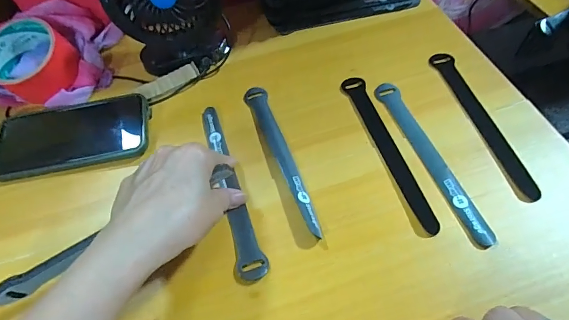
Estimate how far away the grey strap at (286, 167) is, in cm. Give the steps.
Endpoints: (250, 88), (321, 238)
Physical size ≈ 16.8 cm
Size in pixels = sqrt((321 - 250)^2 + (238 - 88)^2) = 166 px
Focal length ≈ 370 px
Distance = focal length * physical size / size in pixels = 370 * 16.8 / 166 = 37.4 cm
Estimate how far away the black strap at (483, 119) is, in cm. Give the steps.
Endpoints: (437, 54), (534, 201)
Physical size ≈ 18.2 cm
Size in pixels = sqrt((534 - 437)^2 + (201 - 54)^2) = 176 px
Distance = focal length * physical size / size in pixels = 370 * 18.2 / 176 = 38.3 cm
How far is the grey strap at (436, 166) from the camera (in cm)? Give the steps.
Endpoints: (381, 84), (490, 247)
Physical size ≈ 19.2 cm
Size in pixels = sqrt((490 - 381)^2 + (247 - 84)^2) = 196 px
Distance = focal length * physical size / size in pixels = 370 * 19.2 / 196 = 36.2 cm
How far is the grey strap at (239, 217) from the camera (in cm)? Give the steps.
Endpoints: (212, 107), (255, 281)
Physical size ≈ 17.7 cm
Size in pixels = sqrt((255 - 212)^2 + (281 - 107)^2) = 179 px
Distance = focal length * physical size / size in pixels = 370 * 17.7 / 179 = 36.6 cm
